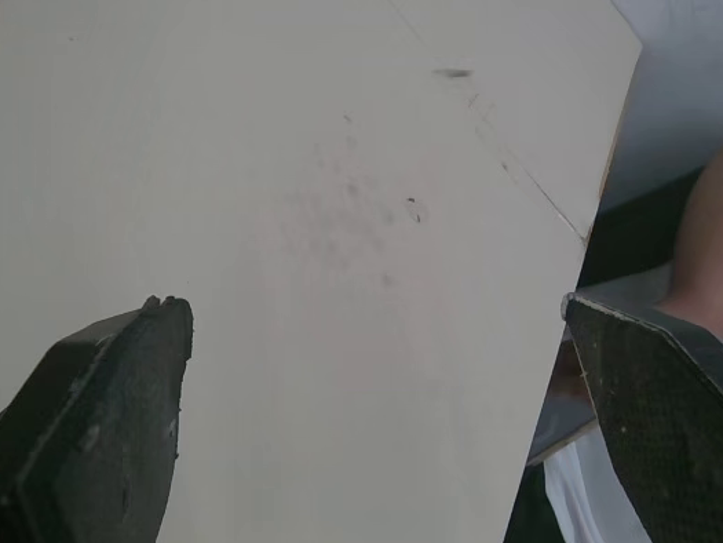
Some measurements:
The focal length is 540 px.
Give the 3D distance separating point [664, 368] and point [384, 365]. 18.1 cm
What's the z-distance of point [501, 492] from the camera? 27.1 cm
Checking: how far is point [422, 106] from my camera right now? 33.5 cm
Which one is closer to the lens, point [433, 22] or point [384, 365], in this image? point [384, 365]
